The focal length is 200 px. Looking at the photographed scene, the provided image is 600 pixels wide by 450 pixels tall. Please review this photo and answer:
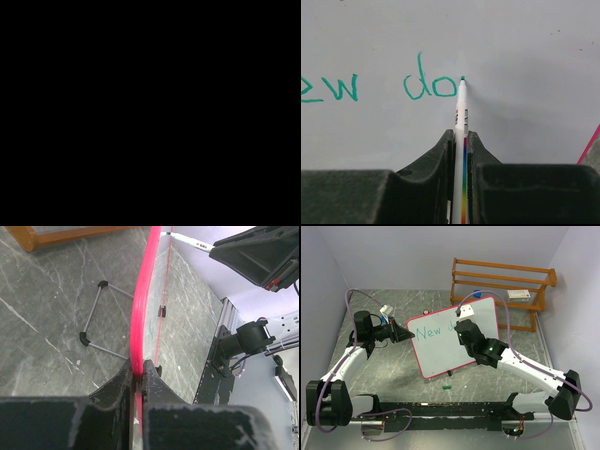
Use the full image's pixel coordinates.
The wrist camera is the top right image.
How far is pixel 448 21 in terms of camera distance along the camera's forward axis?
6.03 inches

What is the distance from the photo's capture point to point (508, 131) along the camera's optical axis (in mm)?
227

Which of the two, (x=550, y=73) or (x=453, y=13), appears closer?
(x=453, y=13)

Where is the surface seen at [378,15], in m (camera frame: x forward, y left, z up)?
(0.149, 0.051, 0.069)

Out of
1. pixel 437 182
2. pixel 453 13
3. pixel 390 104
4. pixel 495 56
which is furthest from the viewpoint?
pixel 390 104

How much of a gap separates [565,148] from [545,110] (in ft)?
0.273

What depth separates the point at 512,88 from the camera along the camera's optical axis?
193 mm

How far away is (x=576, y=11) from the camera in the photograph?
0.499 ft

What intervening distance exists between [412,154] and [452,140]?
12.0 cm

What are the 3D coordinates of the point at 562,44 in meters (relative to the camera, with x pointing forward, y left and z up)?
(0.168, -0.099, 0.060)

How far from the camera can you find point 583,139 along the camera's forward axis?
0.250m

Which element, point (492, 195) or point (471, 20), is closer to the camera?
point (492, 195)

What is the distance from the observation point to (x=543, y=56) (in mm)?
174

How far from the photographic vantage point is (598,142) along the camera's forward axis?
0.384 metres

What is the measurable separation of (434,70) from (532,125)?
4.98 inches

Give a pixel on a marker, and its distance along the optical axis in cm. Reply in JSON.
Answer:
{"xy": [459, 100], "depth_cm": 16.6}

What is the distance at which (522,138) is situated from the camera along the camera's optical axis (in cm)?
23.7

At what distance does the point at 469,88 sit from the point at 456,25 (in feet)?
0.189
